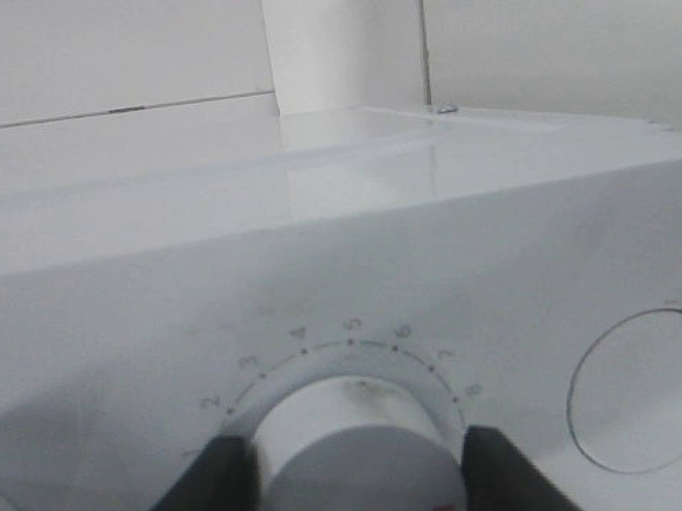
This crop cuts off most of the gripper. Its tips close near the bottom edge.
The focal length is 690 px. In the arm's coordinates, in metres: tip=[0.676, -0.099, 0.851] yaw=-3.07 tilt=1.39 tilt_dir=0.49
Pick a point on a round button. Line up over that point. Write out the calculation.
Round button: pixel (648, 388)
Going straight down, the gripper lands at: (342, 486)
Gap right in the image ≈ -0.009 m, ignoring height (the point only appears right of the landing spot because of the viewpoint)
Gap up in the image ≈ 0.002 m
Image right, in the arm's axes = (cos(yaw), sin(yaw)) = (cos(-3.07), sin(-3.07)) = (-0.997, -0.072)
Image up, in the arm's axes = (-sin(yaw), cos(yaw)) = (0.072, -0.997)
Move = gap right × image right + gap up × image up = -0.009 × (-0.997, -0.072) + 0.002 × (0.072, -0.997) = (0.009, -0.001) m
New position = tip + move = (0.676, -0.099) + (0.009, -0.001) = (0.685, -0.100) m
Length of the move = √(0.009² + (-0.001)²) = 0.009 m
Lined up before moving (within 0.02 m)? 0.009 < 0.02, so yes
